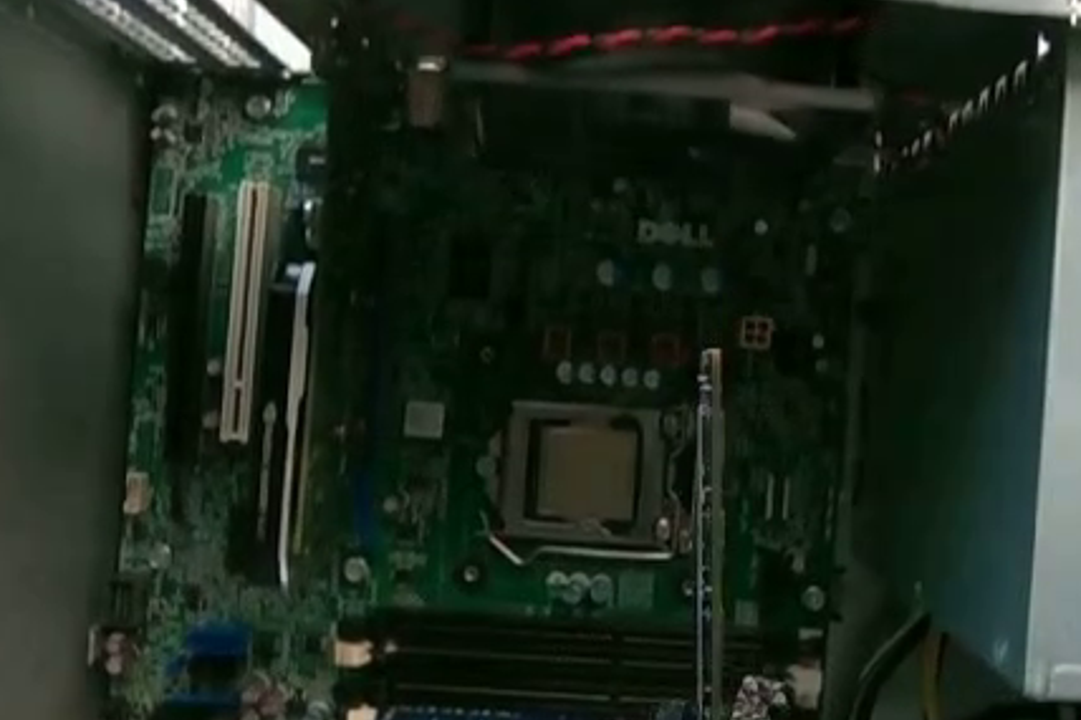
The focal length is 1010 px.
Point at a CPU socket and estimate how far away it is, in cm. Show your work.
Position in the image: (582, 476)
Endpoints: (504, 470), (663, 485)
Apparent span = sqrt((663 - 504)**2 + (485 - 470)**2) = 160 px
Physical span ~ 5.4 cm
Depth = focal length * physical span / apparent span = 1010 * 5.4 / 160 = 34.1 cm
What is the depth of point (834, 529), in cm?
35.0
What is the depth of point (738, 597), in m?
0.35
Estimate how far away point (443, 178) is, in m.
0.34
